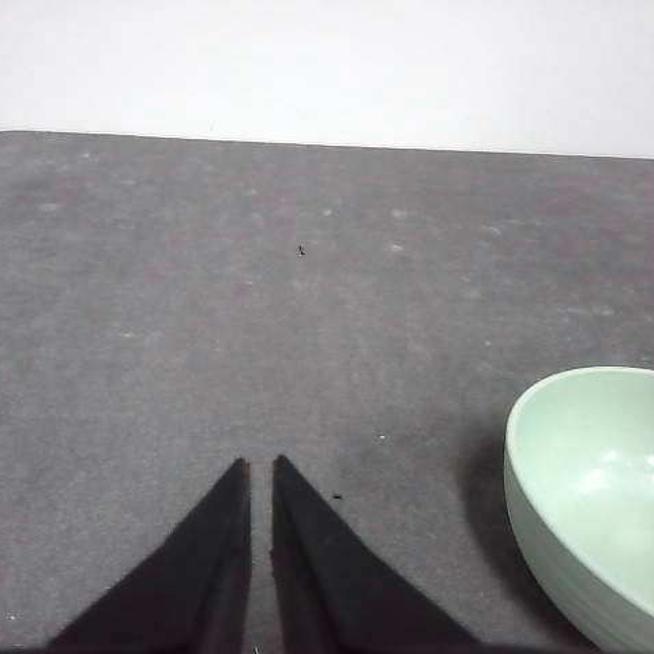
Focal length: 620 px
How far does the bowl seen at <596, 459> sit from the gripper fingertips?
Close to 21.4cm.
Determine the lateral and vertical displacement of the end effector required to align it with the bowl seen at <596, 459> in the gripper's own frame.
The gripper should go 14.7cm right and 8.1cm down.
